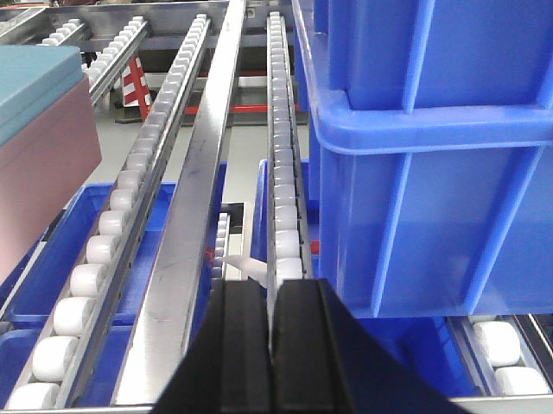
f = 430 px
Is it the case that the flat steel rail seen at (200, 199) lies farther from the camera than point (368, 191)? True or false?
true
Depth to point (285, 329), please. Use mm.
About 87 millimetres.
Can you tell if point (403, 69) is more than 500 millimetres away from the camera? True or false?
false
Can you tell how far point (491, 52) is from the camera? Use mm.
About 206 millimetres from the camera.
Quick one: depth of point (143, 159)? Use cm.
About 51.5 centimetres.
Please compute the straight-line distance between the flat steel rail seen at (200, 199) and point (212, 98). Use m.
Roughly 0.244 metres.
